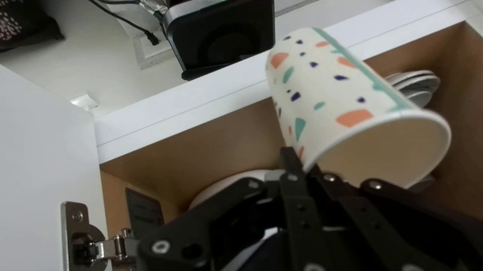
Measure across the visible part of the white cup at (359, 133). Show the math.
True size ≈ 13.0 cm
Edges: (265, 66), (421, 178)
Size in pixels = √((421 - 265)² + (178 - 66)²) = 192 px
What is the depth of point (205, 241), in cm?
8.9
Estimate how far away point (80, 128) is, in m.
0.234
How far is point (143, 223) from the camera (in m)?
0.291
